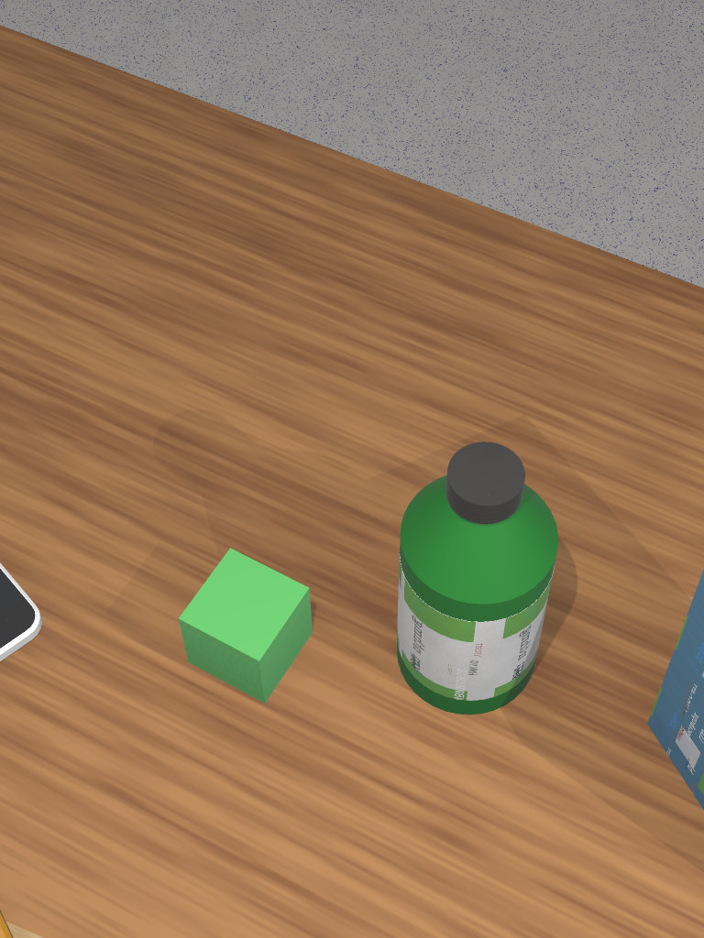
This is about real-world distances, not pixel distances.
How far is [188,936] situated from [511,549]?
0.213 metres

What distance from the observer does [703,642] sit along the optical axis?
1.895ft

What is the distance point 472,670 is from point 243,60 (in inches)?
71.27

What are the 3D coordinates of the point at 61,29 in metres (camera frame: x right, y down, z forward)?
(-0.459, -0.695, 2.327)

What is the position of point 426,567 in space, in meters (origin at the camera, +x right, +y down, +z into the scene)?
(0.030, 0.039, 0.590)

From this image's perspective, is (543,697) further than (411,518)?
Yes

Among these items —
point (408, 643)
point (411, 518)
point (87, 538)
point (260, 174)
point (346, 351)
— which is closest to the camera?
point (411, 518)

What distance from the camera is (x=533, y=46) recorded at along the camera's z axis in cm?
229.2

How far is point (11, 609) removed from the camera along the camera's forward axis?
694mm

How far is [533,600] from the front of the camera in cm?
60.1

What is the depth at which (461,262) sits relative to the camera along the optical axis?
82.7 cm

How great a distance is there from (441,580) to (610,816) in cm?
14.3

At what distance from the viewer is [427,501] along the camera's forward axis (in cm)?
59.6

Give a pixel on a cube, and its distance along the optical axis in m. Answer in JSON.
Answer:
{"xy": [247, 625], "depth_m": 0.650}

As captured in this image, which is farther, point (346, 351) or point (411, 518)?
point (346, 351)

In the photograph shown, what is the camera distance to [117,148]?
88.2cm

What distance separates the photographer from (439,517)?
0.584 meters

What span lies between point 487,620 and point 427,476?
0.523ft
